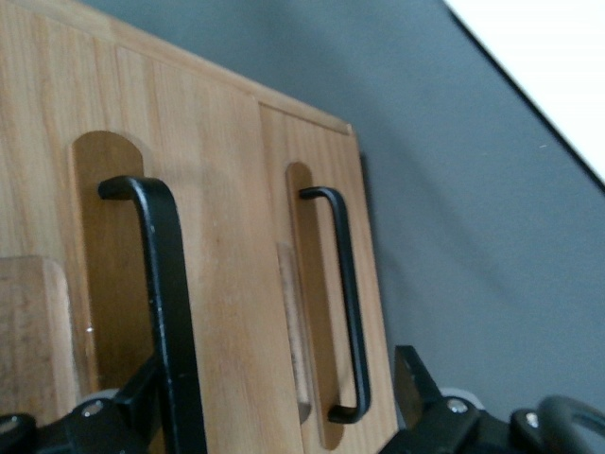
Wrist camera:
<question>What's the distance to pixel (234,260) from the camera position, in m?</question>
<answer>0.202</answer>
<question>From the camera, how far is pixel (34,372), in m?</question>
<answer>0.123</answer>
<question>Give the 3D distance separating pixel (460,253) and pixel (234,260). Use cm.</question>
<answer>22.6</answer>
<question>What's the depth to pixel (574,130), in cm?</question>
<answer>28.4</answer>
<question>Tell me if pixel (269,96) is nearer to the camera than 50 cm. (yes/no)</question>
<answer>yes</answer>
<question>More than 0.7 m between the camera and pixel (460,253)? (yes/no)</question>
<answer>no</answer>
